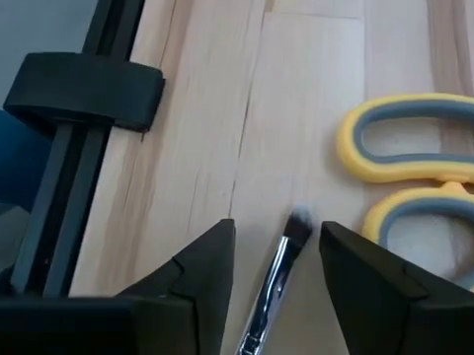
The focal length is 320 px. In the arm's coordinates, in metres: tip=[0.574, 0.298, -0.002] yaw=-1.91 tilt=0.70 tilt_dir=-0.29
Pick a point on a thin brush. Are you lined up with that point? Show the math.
Thin brush: at (280, 258)
Where the gripper would land if lowered straight down: (279, 233)
Gap right in the image ≈ 0.000 m
Gap up in the image ≈ -0.009 m
Image right, in the arm's axes = (cos(yaw), sin(yaw)) = (cos(-1.91), sin(-1.91)) = (-0.333, -0.943)
Image up, in the arm's axes = (-sin(yaw), cos(yaw)) = (0.943, -0.333)
Move = gap right × image right + gap up × image up = 0.000 × (-0.333, -0.943) + (-0.009) × (0.943, -0.333) = (-0.008, 0.003) m
New position = tip + move = (0.574, 0.298) + (-0.008, 0.003) = (0.566, 0.301) m
Length of the move = √((-0.008)² + 0.003²) = 0.009 m
Lined up (within 0.02 m)? 0.009 < 0.02, so yes
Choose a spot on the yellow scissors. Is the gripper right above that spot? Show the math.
Yellow scissors: at (446, 187)
Where the gripper would land if lowered straight down: (279, 233)
Gap right in the image ≈ 0.053 m
Gap up in the image ≈ 0.012 m
Image right, in the arm's axes = (cos(yaw), sin(yaw)) = (cos(-1.91), sin(-1.91)) = (-0.333, -0.943)
Image up, in the arm's axes = (-sin(yaw), cos(yaw)) = (0.943, -0.333)
Move = gap right × image right + gap up × image up = 0.053 × (-0.333, -0.943) + 0.012 × (0.943, -0.333) = (-0.006, -0.054) m
New position = tip + move = (0.574, 0.298) + (-0.006, -0.054) = (0.568, 0.244) m
Length of the move = √((-0.006)² + (-0.054)²) = 0.054 m
Lined up (within 0.02 m)? 0.054 ≥ 0.02, so no
